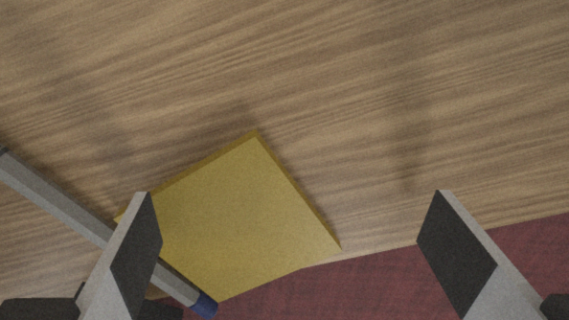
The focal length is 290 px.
- lateral correction for the tile at (238, 220): left
- fingertips to point (322, 218) along approach axis: 8 mm
- gripper advance to level with point (31, 88): 9 mm
- distance, fingertips to the pencil at (65, 207): 76 mm
